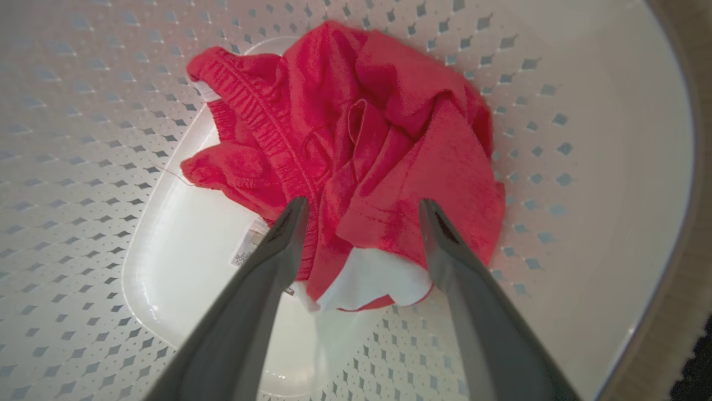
Q1. How much farther into the scene does the garment seen at x=378, y=128 lie than pixel x=568, y=51? Reply in plain English.
A1. Estimated 0.053 m.

Q2. How much farther into the scene does pixel x=424, y=372 lie than pixel x=373, y=200? Reply in plain English.
A2. Estimated 0.027 m.

Q3. In this image, which is closer: pixel x=61, y=188 or pixel x=410, y=360? Reply in plain English.
A3. I'd say pixel x=61, y=188.

Q4. Estimate depth: pixel x=382, y=281. Reply in plain English.
A4. 0.140 m from the camera.

Q5. How long would a straight line from pixel x=61, y=188 to the garment seen at x=378, y=128 be? Reply in plain English.
A5. My estimate is 0.161 m.

